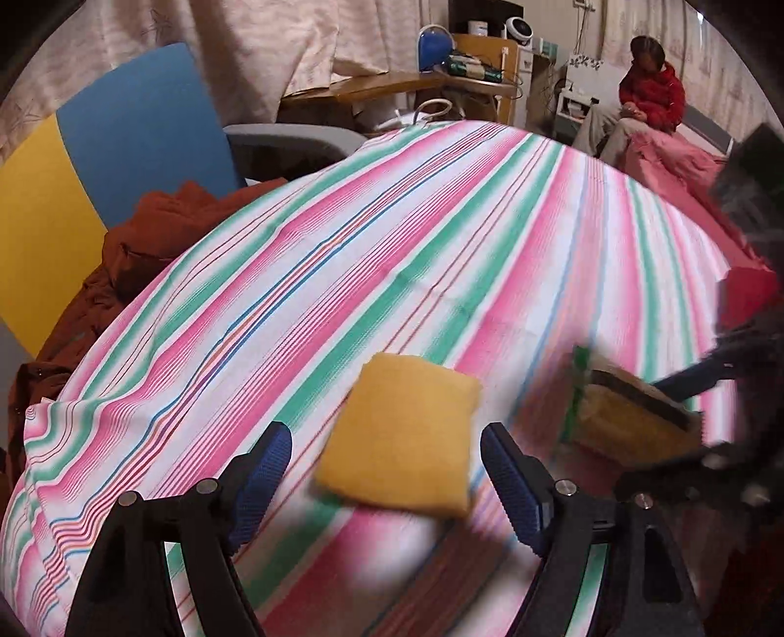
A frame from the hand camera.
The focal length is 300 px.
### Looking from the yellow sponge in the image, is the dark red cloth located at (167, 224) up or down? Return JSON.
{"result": "up"}

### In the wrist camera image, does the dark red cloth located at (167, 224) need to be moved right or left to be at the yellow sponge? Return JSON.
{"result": "right"}

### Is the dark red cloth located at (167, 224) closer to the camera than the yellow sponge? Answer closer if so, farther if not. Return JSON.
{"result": "farther"}

